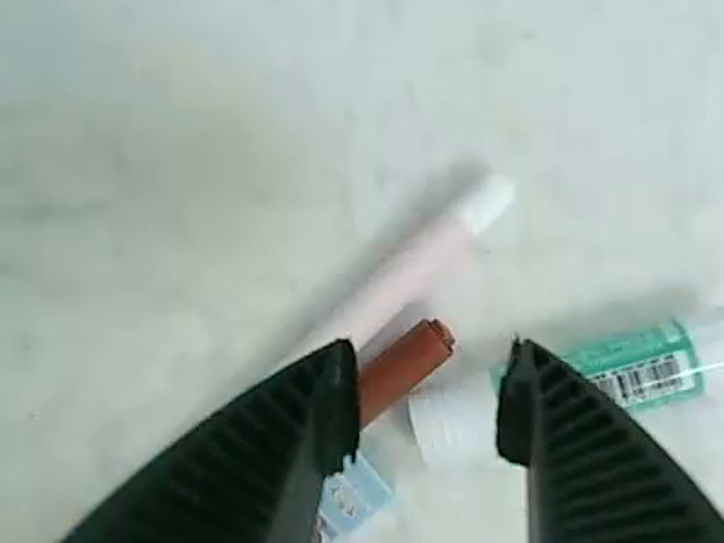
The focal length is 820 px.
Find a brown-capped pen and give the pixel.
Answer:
(400, 363)

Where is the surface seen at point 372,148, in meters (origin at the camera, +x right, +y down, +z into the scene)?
(0.003, -0.035, 0.232)

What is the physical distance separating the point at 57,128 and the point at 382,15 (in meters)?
0.10

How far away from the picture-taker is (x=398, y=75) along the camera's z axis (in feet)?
0.76

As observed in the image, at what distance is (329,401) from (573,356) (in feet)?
0.38

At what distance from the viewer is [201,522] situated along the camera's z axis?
0.10 metres

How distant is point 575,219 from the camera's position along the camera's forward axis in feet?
0.75

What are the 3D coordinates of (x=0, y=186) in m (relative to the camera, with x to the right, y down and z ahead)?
(-0.103, -0.024, 0.243)

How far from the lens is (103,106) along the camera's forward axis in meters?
0.24

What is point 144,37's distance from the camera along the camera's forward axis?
0.24 meters

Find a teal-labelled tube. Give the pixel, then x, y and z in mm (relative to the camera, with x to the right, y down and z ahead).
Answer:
(641, 359), at (72, 23, 209)

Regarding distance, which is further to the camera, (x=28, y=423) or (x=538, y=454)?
(x=28, y=423)

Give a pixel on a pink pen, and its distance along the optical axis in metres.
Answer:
(413, 254), 0.232 metres

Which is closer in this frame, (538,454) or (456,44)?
(538,454)

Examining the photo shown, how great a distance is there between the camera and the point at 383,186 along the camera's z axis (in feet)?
0.76

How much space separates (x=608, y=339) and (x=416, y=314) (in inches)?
2.12

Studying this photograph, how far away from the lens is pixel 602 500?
93 mm

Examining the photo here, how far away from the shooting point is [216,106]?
0.23 metres

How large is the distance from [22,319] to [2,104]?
62mm
